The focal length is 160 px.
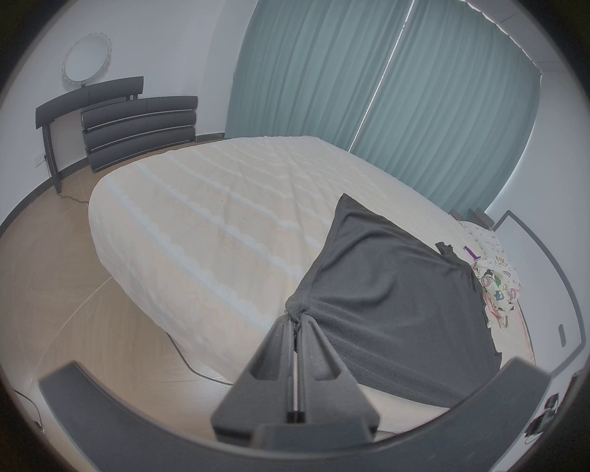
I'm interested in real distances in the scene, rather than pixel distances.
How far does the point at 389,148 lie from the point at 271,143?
1.29 metres

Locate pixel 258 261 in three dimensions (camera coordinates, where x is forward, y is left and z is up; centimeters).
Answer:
(20.4, 4.6, -3.4)

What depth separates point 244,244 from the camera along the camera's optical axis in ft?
0.71

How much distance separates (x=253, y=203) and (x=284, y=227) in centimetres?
8.0

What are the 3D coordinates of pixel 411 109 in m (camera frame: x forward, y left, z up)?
(0.998, -1.073, 1.156)

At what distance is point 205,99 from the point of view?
132.9 cm

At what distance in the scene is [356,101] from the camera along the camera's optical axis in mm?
1178

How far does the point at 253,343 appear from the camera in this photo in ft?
0.46

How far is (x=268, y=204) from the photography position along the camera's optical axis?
298 millimetres

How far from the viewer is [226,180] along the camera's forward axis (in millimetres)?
321

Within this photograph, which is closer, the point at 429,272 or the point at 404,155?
the point at 429,272

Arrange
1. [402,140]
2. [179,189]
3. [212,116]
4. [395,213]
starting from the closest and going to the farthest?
[179,189], [395,213], [402,140], [212,116]

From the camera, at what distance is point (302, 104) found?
138.6 centimetres

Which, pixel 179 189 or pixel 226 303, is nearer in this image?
pixel 226 303

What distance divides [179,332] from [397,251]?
15.77 inches

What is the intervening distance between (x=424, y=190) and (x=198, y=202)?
75.27 inches

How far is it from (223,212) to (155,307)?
0.577 ft

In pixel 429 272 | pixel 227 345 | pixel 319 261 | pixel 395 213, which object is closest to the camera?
pixel 227 345

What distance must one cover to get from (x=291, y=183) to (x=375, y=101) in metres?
1.54

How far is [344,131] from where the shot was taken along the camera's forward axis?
4.545 feet

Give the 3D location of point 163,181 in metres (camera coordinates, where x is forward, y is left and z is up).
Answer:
(0.253, 0.261, 0.110)

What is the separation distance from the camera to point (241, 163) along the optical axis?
0.41m

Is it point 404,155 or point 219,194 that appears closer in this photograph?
point 219,194
